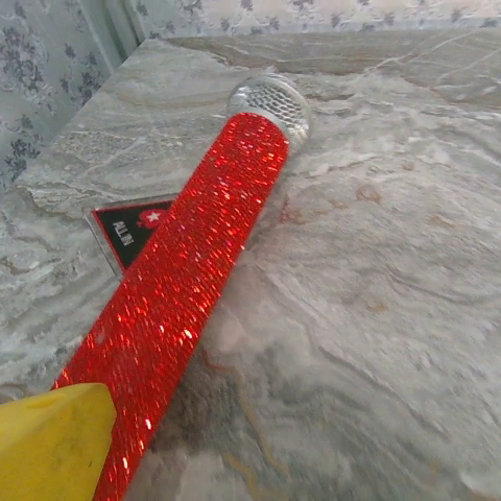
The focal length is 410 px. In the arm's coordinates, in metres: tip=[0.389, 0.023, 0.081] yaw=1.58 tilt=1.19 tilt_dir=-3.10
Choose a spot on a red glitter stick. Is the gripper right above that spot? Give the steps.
Red glitter stick: at (184, 282)
Spot straight below the gripper: (327, 478)
Gap right in the picture ≈ -0.053 m
Gap up in the picture ≈ 0.061 m
Picture right, in the arm's axes = (cos(yaw), sin(yaw)) = (cos(1.58), sin(1.58)) = (-0.009, 1.000)
Picture up, in the arm's axes = (-sin(yaw), cos(yaw)) = (-1.000, -0.009)
Move = gap right × picture right + gap up × picture up = -0.053 × (-0.009, 1.000) + 0.061 × (-1.000, -0.009) = (-0.061, -0.054) m
Target = tip + move = (0.389, 0.023) + (-0.061, -0.054) = (0.328, -0.031) m
Length of the move = √((-0.061)² + (-0.054)²) = 0.081 m
Lined up (within 0.02 m)? 0.081 ≥ 0.02, so no
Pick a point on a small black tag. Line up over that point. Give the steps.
Small black tag: at (127, 228)
Spot straight below the gripper: (327, 478)
Gap right in the picture ≈ -0.105 m
Gap up in the picture ≈ 0.119 m
Picture right, in the arm's axes = (cos(yaw), sin(yaw)) = (cos(1.58), sin(1.58)) = (-0.009, 1.000)
Picture up, in the arm's axes = (-sin(yaw), cos(yaw)) = (-1.000, -0.009)
Move = gap right × picture right + gap up × picture up = -0.105 × (-0.009, 1.000) + 0.119 × (-1.000, -0.009) = (-0.118, -0.106) m
Target = tip + move = (0.389, 0.023) + (-0.118, -0.106) = (0.271, -0.083) m
Length of the move = √((-0.118)² + (-0.106)²) = 0.159 m
Lined up before the move (within 0.02 m)? 0.159 ≥ 0.02, so no
